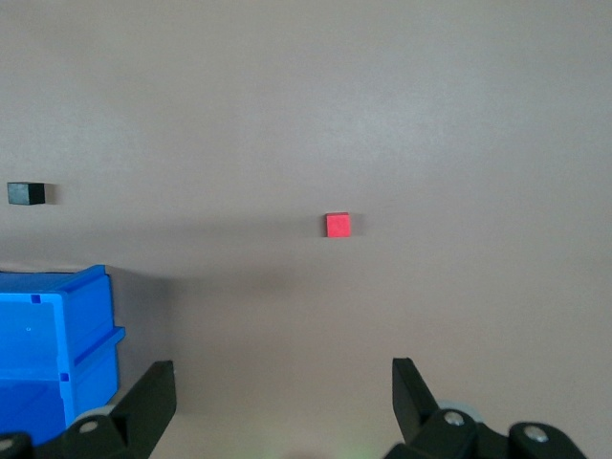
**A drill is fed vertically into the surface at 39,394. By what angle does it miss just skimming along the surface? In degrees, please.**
7

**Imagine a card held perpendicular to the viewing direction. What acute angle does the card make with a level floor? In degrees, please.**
10

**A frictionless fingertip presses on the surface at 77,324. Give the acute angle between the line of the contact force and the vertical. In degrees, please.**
79

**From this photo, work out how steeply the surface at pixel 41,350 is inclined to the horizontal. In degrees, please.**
0

